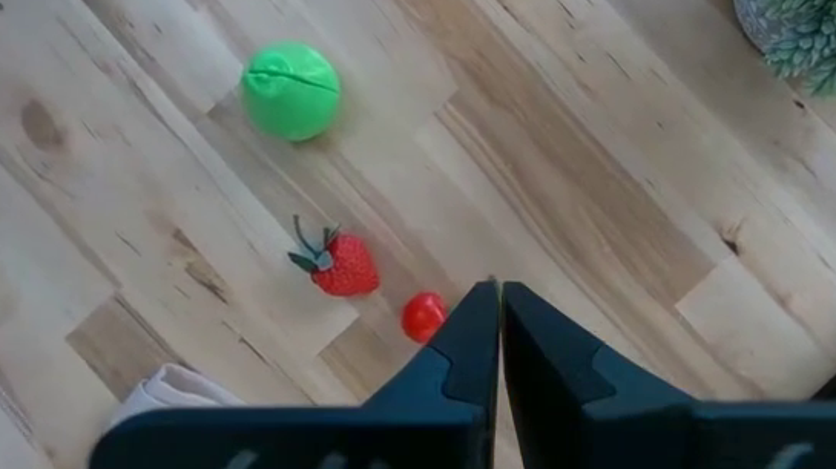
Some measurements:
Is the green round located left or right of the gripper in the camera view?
left
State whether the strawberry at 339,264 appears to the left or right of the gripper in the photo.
left
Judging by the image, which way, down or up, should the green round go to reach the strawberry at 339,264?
down
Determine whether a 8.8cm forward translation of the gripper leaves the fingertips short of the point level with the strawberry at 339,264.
yes
